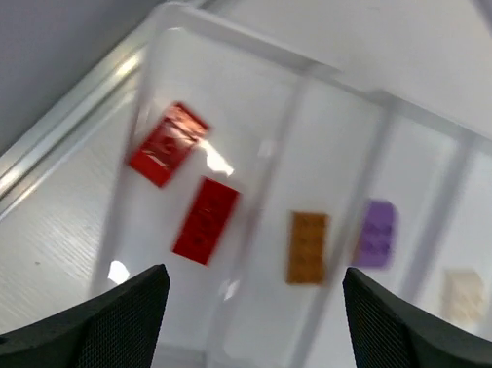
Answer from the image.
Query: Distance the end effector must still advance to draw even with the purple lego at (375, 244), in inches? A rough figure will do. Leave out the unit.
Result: 5
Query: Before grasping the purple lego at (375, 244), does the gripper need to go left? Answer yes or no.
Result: no
